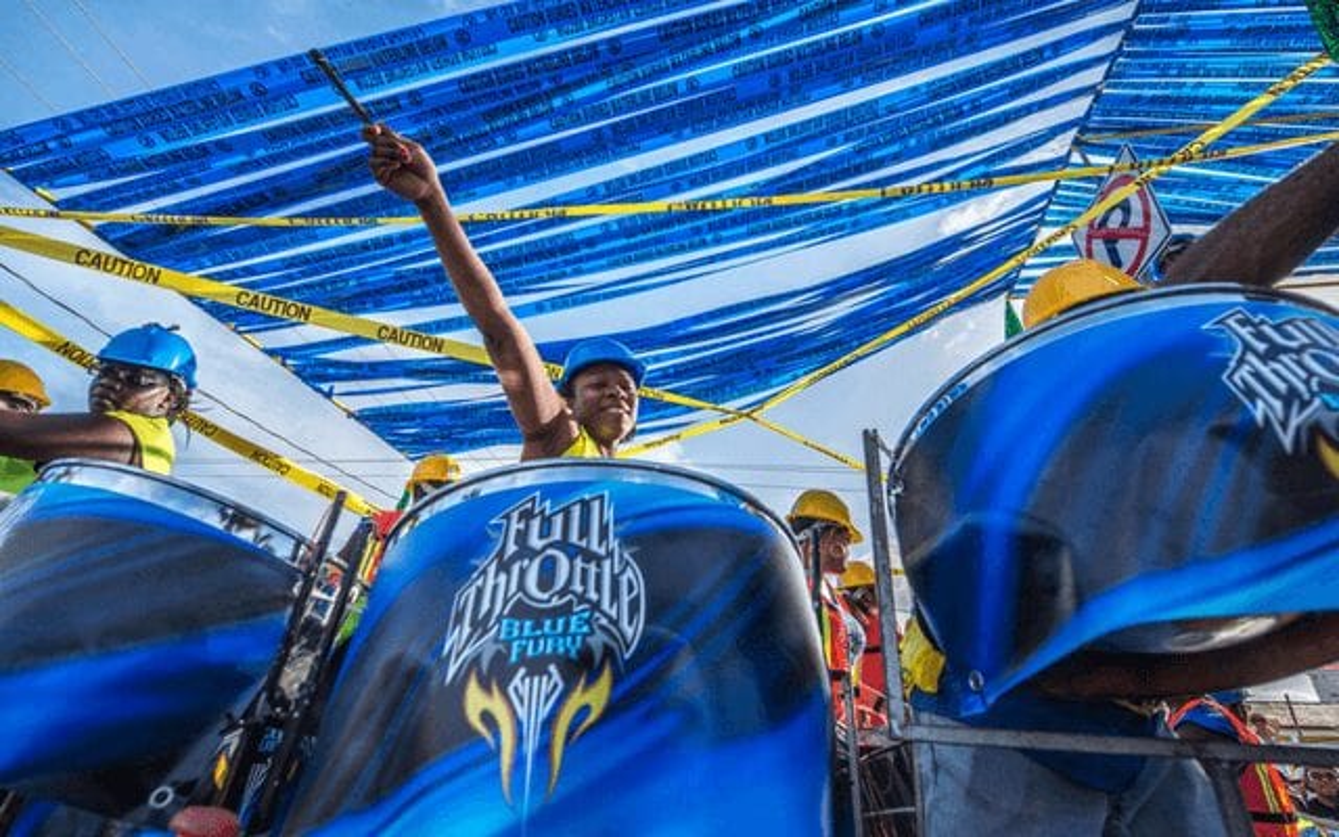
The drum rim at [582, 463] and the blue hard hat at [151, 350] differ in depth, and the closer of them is the drum rim.
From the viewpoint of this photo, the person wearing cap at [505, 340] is 1.84m away.
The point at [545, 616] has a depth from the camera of 1.20m.
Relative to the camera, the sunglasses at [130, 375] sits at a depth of 2.22m.
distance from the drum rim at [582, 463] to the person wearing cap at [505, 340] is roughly 0.58m
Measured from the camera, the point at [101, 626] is 1.47m away.
